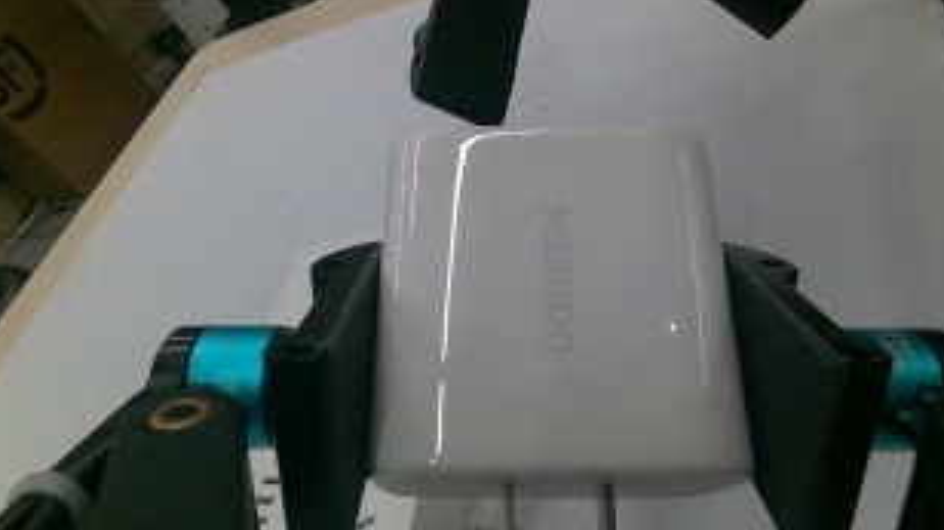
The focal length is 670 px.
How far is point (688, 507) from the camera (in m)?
0.182
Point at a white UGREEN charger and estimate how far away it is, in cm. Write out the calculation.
Pixel: (556, 372)
Edges: (381, 312), (727, 312)
Size in pixels = 727 − 381 = 346 px
Actual size ≈ 4.7 cm
Depth = focal length × actual size / size in pixels = 670 × 4.7 / 346 = 9.1 cm
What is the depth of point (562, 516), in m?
0.196
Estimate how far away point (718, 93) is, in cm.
28.4
